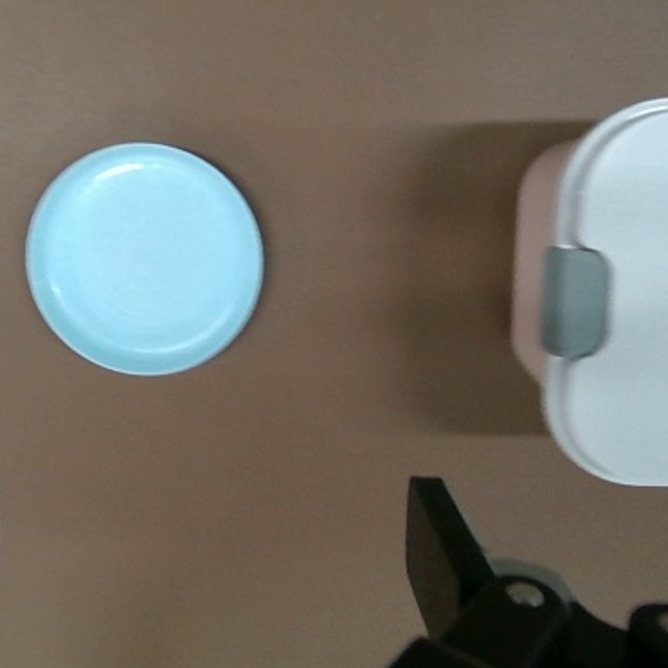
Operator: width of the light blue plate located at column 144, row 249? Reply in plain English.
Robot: 18.7 centimetres wide.
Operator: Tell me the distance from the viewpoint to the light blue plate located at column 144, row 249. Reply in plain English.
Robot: That's 56.4 centimetres.
